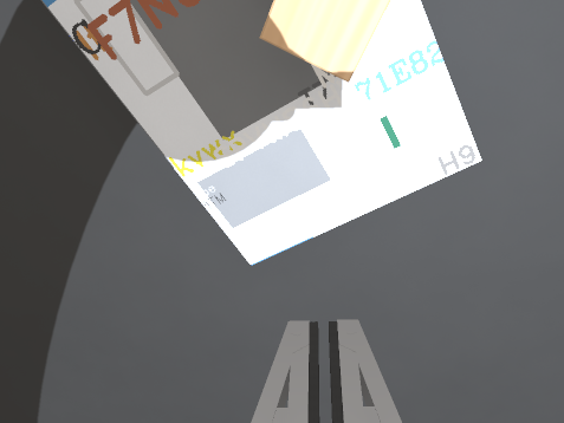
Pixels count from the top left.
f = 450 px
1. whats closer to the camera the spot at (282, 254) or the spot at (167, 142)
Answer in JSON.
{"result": "spot at (167, 142)"}
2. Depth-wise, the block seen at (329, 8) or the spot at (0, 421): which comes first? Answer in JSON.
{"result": "block seen at (329, 8)"}
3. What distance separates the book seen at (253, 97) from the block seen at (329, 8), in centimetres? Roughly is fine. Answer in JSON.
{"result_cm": 6}
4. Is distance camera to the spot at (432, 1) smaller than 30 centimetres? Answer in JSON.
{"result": true}
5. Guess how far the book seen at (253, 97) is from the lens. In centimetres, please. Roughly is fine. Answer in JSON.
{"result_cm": 18}
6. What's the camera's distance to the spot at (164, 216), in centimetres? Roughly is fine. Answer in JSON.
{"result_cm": 24}
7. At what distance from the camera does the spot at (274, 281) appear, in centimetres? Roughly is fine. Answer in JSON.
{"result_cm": 26}
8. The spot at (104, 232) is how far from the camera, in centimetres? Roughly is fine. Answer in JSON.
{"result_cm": 25}
